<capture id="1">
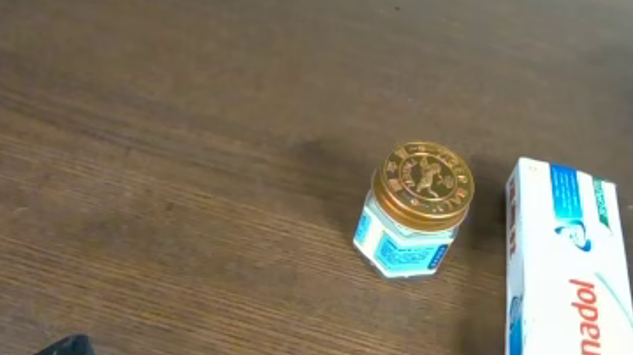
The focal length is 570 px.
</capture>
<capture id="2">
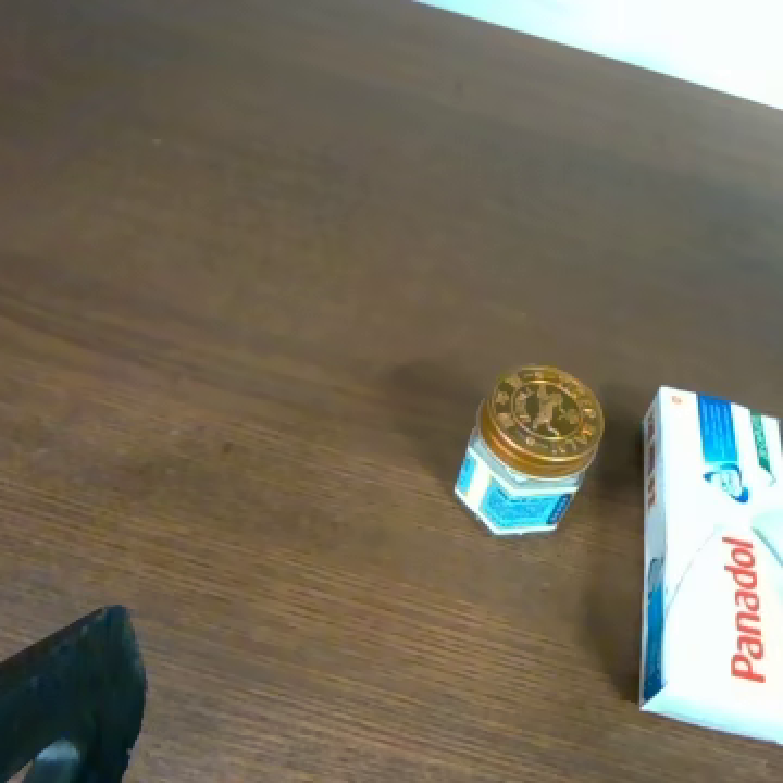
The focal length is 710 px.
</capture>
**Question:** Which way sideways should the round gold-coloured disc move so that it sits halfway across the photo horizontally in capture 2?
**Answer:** left

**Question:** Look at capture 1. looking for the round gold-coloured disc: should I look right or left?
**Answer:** right

